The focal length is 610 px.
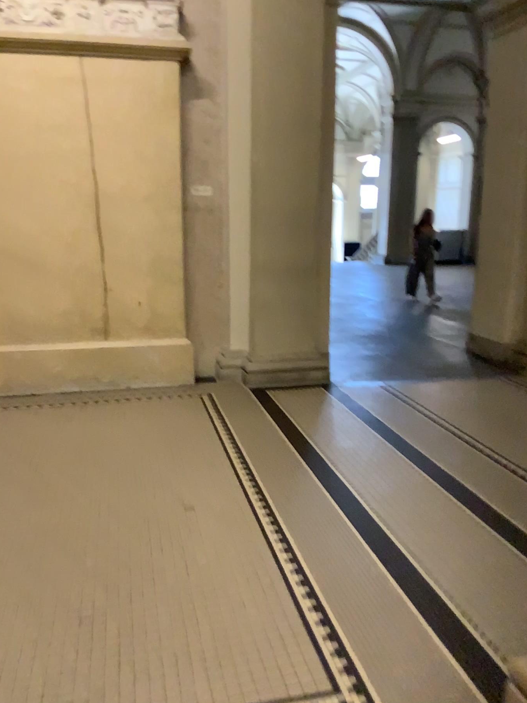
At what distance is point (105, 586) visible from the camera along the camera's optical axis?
93.1 inches

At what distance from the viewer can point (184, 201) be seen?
16.0 feet

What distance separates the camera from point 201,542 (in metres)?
2.67

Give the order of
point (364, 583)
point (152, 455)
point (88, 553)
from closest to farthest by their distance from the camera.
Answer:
point (364, 583) → point (88, 553) → point (152, 455)

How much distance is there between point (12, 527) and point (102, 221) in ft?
8.82

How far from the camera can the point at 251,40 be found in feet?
15.3

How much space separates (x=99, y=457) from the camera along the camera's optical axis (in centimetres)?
361

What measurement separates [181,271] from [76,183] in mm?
1034

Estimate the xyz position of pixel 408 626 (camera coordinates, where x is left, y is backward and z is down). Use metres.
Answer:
(-0.50, -2.14, 0.96)

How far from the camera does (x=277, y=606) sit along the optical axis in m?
2.24

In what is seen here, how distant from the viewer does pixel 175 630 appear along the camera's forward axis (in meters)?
2.11

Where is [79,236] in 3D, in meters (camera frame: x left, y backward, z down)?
(1.43, -4.77, -0.90)

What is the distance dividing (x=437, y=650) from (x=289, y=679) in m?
0.51

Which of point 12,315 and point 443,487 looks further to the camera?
point 12,315

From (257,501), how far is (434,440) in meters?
1.43

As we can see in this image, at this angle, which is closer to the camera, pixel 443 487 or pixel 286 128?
pixel 443 487

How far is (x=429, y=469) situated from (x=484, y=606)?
4.12ft

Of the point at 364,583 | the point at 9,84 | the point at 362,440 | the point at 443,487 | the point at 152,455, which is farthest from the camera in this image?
the point at 9,84

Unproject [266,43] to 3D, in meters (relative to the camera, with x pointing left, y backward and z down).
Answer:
(-0.02, -4.68, -2.35)

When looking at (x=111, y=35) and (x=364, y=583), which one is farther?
(x=111, y=35)

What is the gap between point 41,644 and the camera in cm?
205

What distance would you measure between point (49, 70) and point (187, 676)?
420 cm

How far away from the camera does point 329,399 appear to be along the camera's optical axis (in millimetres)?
4758
